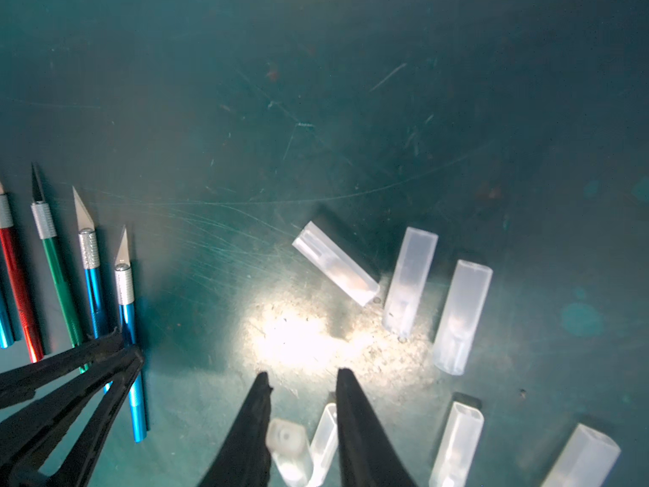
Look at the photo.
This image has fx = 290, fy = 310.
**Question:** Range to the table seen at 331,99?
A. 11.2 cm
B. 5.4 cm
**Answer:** A. 11.2 cm

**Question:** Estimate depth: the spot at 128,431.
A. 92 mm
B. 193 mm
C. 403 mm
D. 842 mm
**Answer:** B. 193 mm

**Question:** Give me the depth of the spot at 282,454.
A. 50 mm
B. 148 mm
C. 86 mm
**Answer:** C. 86 mm

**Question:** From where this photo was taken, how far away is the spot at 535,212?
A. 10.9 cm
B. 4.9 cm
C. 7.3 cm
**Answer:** A. 10.9 cm

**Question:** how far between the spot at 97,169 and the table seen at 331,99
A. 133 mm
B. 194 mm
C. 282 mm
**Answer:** A. 133 mm

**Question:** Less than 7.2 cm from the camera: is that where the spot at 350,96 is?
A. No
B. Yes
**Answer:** A. No

